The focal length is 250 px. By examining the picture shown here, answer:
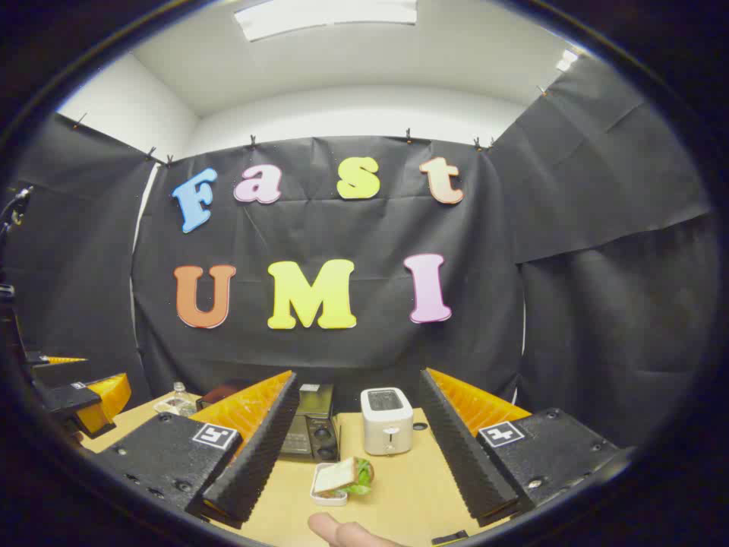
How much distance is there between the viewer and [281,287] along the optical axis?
935 millimetres

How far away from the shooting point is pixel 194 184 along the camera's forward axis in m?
0.942

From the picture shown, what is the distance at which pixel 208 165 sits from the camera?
965 millimetres

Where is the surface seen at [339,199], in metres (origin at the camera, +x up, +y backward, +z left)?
(0.360, -0.998, 0.102)

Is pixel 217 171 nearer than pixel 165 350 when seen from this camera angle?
No

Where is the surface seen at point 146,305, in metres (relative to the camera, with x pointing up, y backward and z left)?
(-0.178, -0.839, 1.089)

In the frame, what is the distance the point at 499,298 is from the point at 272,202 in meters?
1.093

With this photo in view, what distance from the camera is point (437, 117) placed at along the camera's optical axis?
151.3 cm

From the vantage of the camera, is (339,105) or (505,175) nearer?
(505,175)

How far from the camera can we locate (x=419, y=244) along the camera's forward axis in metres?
0.981

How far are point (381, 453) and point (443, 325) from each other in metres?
0.606

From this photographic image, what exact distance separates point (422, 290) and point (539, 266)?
52.8 cm

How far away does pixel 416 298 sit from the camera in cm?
92.7

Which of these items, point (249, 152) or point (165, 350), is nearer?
point (165, 350)

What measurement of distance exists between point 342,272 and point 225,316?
1.757ft

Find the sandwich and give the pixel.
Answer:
[343, 479]

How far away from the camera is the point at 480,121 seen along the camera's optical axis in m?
1.518

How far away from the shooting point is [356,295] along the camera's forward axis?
0.939 metres
